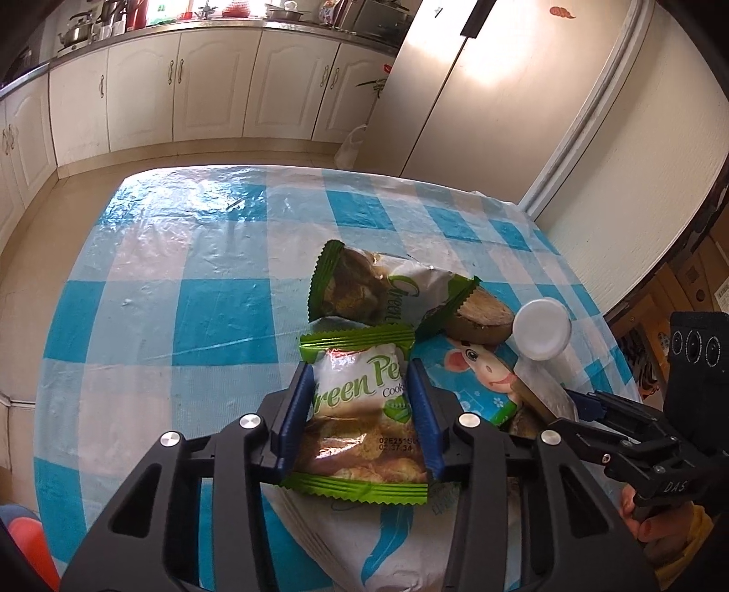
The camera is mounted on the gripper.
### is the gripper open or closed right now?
partly open, around a cookie packet

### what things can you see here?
snack packets, a white round lid, a table with a checkered cover, cabinets, a fridge, a gripper and a hand

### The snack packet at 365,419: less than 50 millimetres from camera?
No.

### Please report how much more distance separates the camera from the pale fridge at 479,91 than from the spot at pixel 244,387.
457 millimetres.

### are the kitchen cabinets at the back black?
no, they're white

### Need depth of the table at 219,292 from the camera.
146 millimetres.

